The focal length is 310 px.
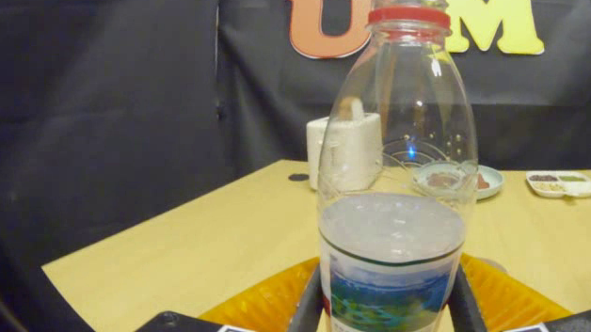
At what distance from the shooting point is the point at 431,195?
0.091m

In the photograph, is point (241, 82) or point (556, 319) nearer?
point (556, 319)

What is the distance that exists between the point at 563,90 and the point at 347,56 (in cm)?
62.5

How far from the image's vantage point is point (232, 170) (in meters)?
1.110

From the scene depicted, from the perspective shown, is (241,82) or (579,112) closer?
(579,112)

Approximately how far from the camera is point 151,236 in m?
0.468

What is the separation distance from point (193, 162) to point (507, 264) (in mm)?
921

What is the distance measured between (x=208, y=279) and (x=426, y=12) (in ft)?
1.250

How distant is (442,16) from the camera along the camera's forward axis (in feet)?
0.284

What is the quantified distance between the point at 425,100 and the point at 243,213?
50.1cm

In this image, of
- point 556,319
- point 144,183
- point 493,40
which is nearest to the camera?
point 556,319

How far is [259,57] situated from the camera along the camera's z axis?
93.5 centimetres

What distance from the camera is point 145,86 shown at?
825 mm

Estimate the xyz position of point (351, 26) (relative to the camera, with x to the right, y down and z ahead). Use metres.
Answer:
(0.141, -0.461, 0.799)

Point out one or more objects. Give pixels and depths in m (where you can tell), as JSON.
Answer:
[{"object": "clear bottle", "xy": [390, 204]}, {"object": "small plate", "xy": [490, 178], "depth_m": 0.530}, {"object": "wooden table", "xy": [197, 251], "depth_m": 0.422}, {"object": "white divided dish", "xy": [562, 183], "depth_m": 0.443}, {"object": "white box-like container", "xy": [344, 152], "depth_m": 0.100}]

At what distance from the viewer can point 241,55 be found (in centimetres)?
94.5

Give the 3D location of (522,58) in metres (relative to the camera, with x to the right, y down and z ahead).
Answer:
(0.576, -0.323, 0.595)

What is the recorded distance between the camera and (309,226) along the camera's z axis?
482 millimetres
